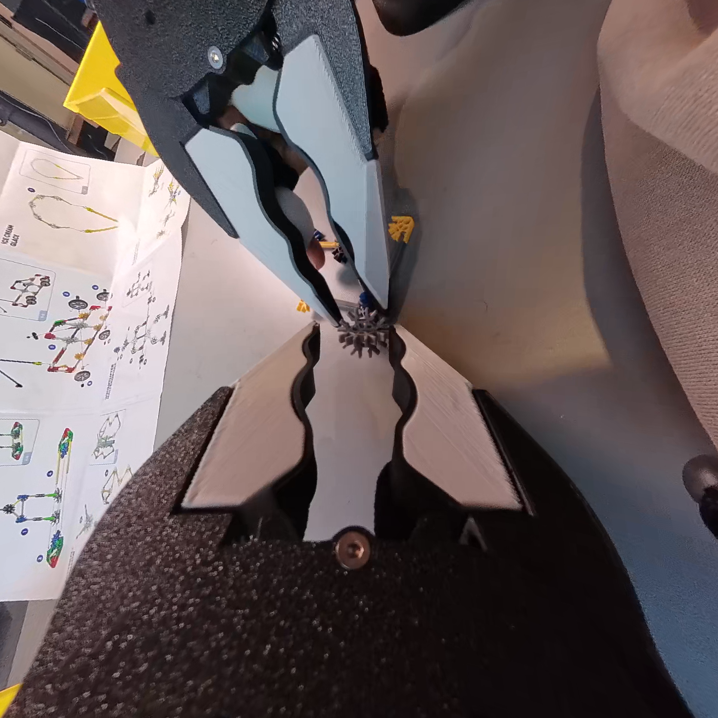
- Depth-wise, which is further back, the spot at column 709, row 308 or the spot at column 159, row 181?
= spot at column 159, row 181
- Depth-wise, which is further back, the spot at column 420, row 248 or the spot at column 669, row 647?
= spot at column 420, row 248
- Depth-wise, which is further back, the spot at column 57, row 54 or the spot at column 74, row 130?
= spot at column 57, row 54
